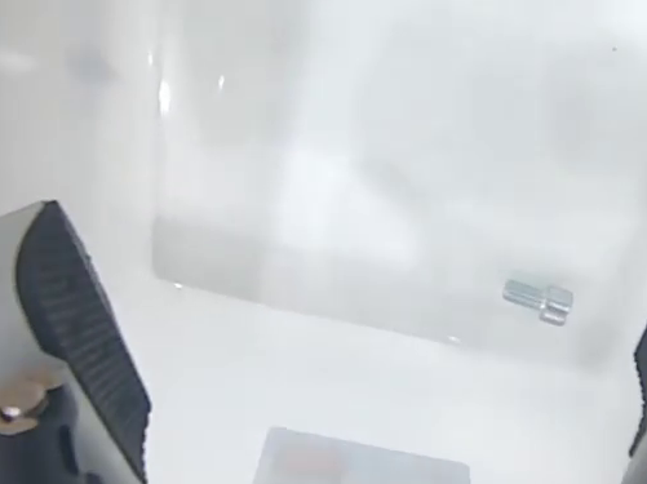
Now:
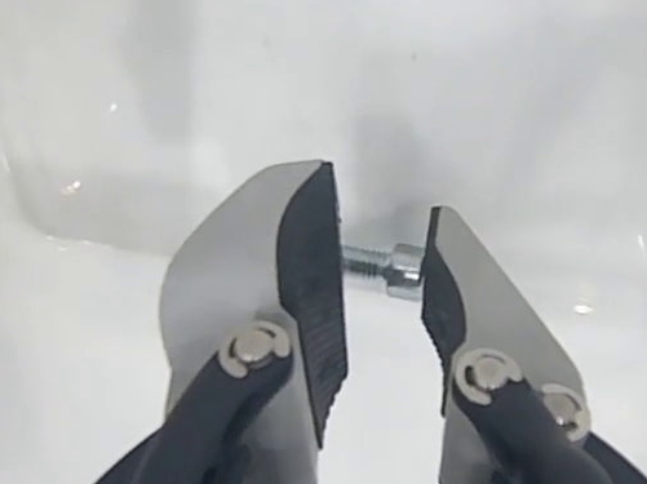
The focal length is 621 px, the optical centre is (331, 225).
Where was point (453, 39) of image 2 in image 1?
[388, 167]
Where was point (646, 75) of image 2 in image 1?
[504, 194]
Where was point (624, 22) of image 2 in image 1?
[486, 161]
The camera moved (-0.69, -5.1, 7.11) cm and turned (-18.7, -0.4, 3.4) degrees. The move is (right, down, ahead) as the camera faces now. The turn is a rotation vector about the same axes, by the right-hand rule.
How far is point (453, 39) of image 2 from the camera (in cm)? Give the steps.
In image 1: (388, 167)
Lens distortion: small
Without the rotation = (388, 167) rotated by (18.7, 0.4, -3.4) degrees = (388, -56)
Disparity in y = -56 - 39 = -95 px
Pixels from centre = -56 - 225 = -281 px
Depth = (focal length * move down - pixels from centre * move ahead) / disparity = (621 * (-5.1) - (-281) * 7.11) / (-95) = (-3167.1 - (-1997.91)) / (-95) = -1169.19 / (-95) = 12.3 cm
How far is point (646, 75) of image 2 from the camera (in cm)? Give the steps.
In image 1: (504, 194)
Lens distortion: small
Without the rotation = (504, 194) rotated by (18.7, 0.4, -3.4) degrees = (514, -32)
Disparity in x = 514 - 646 = -132 px
Pixels from centre = 514 - 331 = 183 px
Depth = (focal length * move right - pixels from centre * move ahead) / disparity = (621 * (-0.69) - 183 * 7.11) / (-132) = (-428.49 - 1301.13) / (-132) = -1729.62 / (-132) = 13.1 cm
